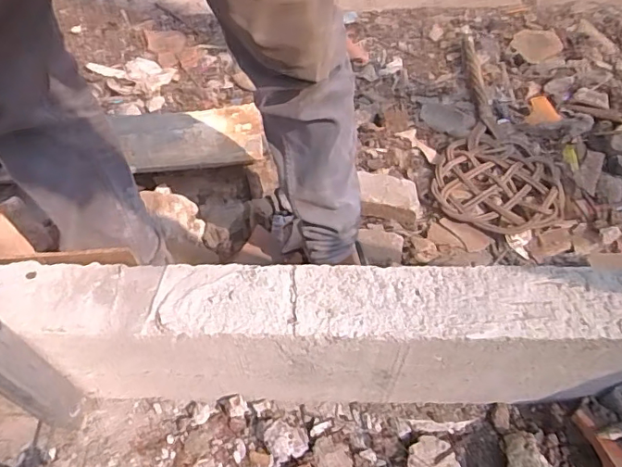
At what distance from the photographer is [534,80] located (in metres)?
1.15

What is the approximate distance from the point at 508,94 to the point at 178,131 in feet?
2.32

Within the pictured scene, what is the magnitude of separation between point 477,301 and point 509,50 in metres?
0.97

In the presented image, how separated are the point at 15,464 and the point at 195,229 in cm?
44.1

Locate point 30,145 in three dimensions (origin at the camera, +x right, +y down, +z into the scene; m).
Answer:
(-0.295, -0.093, 0.548)

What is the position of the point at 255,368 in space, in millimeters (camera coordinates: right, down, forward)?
(-53, 129, 499)

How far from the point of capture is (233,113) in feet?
3.17

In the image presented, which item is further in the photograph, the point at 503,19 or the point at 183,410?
the point at 503,19

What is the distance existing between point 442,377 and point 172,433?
291 millimetres

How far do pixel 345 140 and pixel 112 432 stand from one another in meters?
0.44

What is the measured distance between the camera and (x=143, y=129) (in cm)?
94.6

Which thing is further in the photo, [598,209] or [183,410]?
[598,209]

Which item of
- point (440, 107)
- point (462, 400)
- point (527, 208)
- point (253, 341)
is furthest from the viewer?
point (440, 107)

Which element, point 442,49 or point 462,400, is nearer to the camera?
point 462,400

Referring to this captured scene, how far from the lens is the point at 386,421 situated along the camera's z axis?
1.817ft

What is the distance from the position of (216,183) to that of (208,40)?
0.53 m

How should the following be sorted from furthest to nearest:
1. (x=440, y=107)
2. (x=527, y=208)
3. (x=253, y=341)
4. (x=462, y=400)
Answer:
(x=440, y=107) > (x=527, y=208) > (x=462, y=400) > (x=253, y=341)

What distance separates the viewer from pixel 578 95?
3.668 feet

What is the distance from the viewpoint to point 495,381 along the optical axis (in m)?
0.50

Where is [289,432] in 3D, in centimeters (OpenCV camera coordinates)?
(-2.2, 20.5, 54.0)

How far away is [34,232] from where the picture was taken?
839 millimetres

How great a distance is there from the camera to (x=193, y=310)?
45.6 centimetres

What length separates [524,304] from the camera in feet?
1.46
